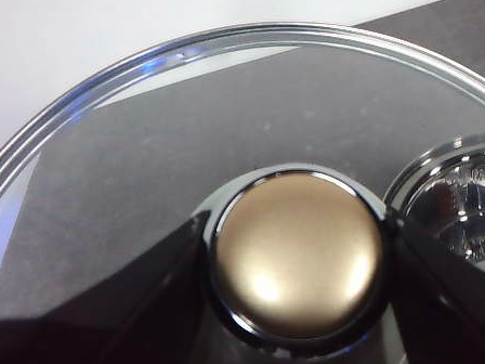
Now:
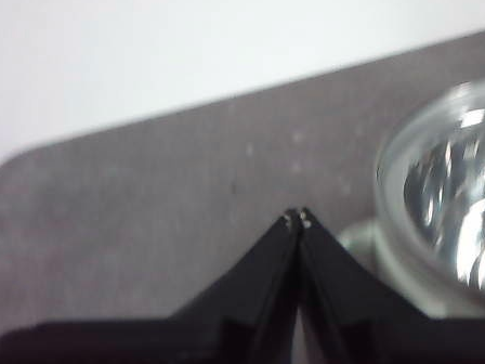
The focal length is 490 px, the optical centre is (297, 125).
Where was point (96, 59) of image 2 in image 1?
[123, 32]
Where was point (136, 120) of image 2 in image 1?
[164, 84]
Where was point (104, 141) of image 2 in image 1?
[138, 107]
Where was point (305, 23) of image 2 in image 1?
out of view
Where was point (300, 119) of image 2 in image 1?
[314, 91]
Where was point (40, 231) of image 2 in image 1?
[100, 202]
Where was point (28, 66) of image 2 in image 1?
[62, 42]
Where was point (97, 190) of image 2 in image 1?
[141, 162]
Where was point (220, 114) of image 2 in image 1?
[240, 81]
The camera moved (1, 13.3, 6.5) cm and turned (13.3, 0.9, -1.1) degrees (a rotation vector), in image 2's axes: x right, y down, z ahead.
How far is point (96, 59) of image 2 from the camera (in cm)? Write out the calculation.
Same point in image 1: (123, 32)
Lens distortion: small
Corrected for the turn = (123, 32) rotated by (-13.3, -0.9, 1.1) degrees = (118, 143)
Shift in y = 143 − 59 = 84 px
Pixels from centre = 143 − 125 = 18 px
Depth = (focal length × move down − pixels from centre × move ahead) / shift = (490 × 13.3 − 18 × 6.5) / 84 = (6517 − 117) / 84 = 6400 / 84 = 76.2 cm
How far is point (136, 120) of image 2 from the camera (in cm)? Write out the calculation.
Same point in image 1: (164, 84)
Lens distortion: small
Corrected for the turn = (164, 84) rotated by (-13.3, -0.9, 1.1) degrees = (154, 196)
Shift in y = 196 − 120 = 76 px
Pixels from centre = 196 − 125 = 71 px
Depth = (focal length × move down − pixels from centre × move ahead) / shift = (490 × 13.3 − 71 × 6.5) / 76 = (6517 − 461.5) / 76 = 6055.5 / 76 = 79.7 cm
